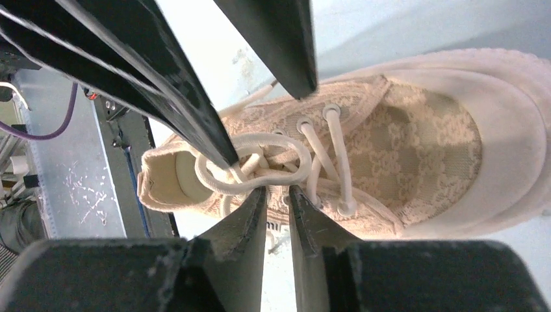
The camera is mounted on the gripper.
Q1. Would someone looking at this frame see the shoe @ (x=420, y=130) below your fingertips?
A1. no

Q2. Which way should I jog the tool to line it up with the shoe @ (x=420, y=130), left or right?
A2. right

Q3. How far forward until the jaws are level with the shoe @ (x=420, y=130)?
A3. about 1.0 cm

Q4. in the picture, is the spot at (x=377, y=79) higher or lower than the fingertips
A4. higher

